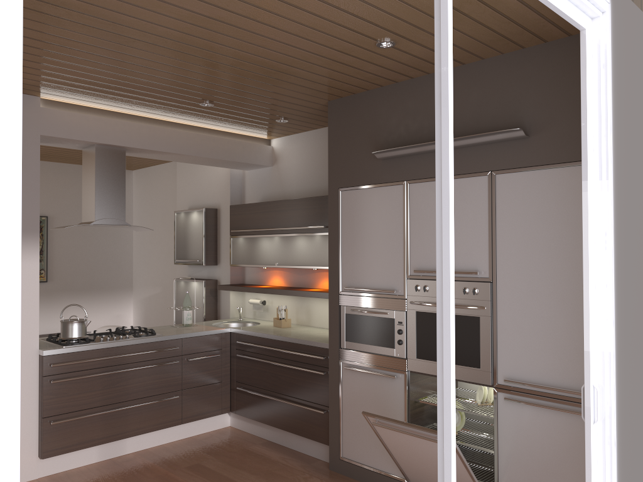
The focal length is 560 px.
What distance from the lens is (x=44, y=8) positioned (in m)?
2.53

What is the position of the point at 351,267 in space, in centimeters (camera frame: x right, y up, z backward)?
(22, -18, -393)

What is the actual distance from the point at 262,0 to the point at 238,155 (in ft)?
9.17

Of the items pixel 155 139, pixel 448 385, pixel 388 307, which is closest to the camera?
pixel 448 385

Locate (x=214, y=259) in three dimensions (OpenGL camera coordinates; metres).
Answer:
(-1.12, -0.19, -5.85)

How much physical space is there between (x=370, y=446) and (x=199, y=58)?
2.72m

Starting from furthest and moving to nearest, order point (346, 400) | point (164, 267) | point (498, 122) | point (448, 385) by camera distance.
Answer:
point (164, 267) > point (346, 400) > point (498, 122) > point (448, 385)

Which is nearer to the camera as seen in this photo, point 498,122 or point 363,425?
point 498,122

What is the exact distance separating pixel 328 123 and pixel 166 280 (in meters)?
3.70

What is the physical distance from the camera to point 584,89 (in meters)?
2.23

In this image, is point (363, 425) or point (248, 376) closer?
point (363, 425)

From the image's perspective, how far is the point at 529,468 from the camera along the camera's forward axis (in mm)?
3008

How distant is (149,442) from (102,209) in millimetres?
1913

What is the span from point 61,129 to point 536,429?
12.2 feet

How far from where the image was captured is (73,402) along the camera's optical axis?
4.03 meters

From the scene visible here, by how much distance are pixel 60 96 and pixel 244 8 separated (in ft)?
6.83

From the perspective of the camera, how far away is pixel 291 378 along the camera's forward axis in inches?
174

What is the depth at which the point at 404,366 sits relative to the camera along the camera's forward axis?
11.8 ft

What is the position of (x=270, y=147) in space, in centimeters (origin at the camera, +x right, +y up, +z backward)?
(-50, 92, -547)

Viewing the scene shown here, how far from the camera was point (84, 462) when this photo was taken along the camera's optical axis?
13.6ft

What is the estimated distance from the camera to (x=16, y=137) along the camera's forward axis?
2.36ft

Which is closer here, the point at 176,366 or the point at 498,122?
the point at 498,122

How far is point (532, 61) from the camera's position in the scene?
3.01m
